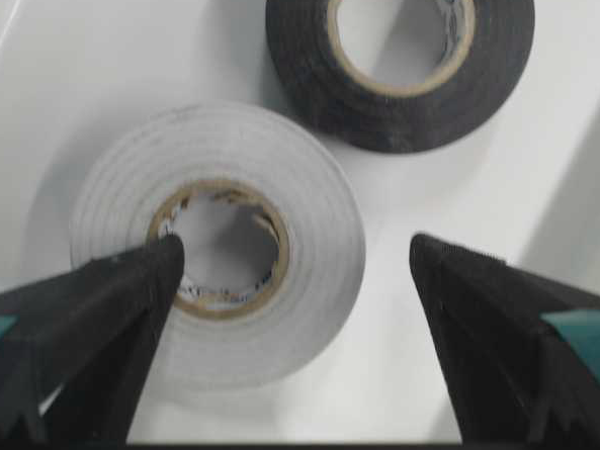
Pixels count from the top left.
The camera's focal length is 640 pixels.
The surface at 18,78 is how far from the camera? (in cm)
17.6 cm
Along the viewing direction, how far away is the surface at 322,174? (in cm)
14.9 cm
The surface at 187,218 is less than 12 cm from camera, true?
No
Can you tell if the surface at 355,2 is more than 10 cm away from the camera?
Yes
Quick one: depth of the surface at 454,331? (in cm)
14.2 cm
